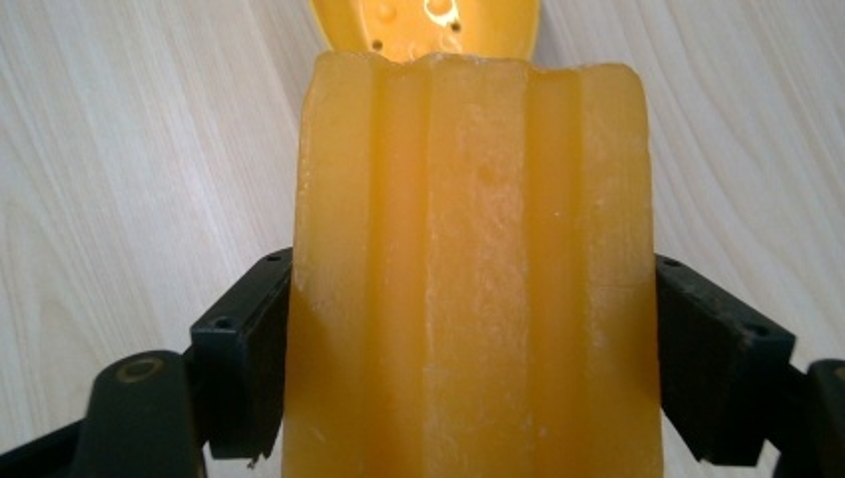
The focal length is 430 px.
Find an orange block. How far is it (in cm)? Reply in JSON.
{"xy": [475, 269], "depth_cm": 7.5}
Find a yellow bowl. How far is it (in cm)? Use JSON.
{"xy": [429, 22], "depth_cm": 18.8}
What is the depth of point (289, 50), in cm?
19.1
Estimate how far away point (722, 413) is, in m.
0.065
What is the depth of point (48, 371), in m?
0.173
